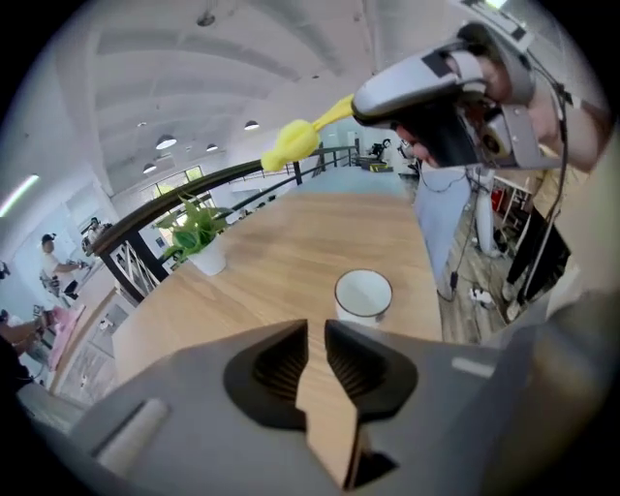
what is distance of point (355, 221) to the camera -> 547 millimetres.
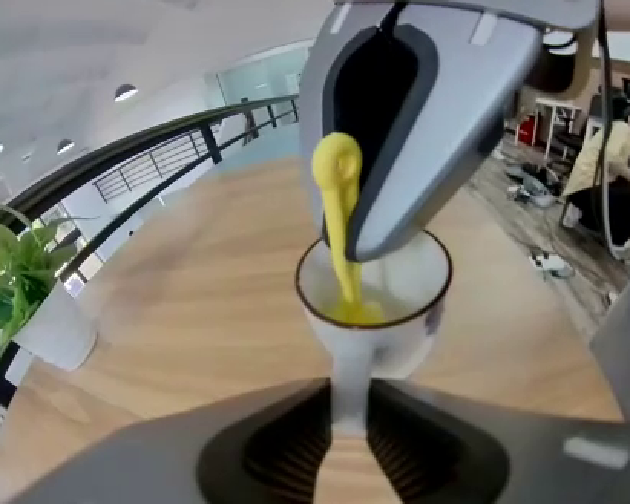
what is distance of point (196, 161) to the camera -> 1188 millimetres.
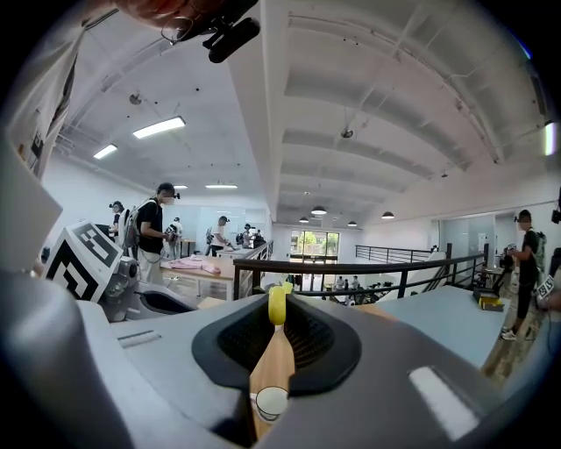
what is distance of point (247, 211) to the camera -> 5760 millimetres.
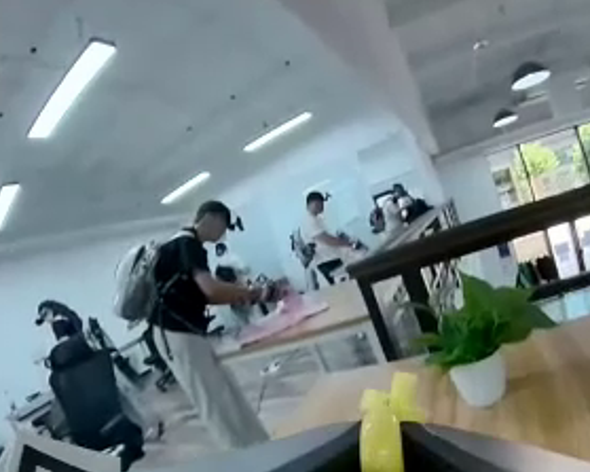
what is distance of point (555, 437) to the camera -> 289 millimetres.
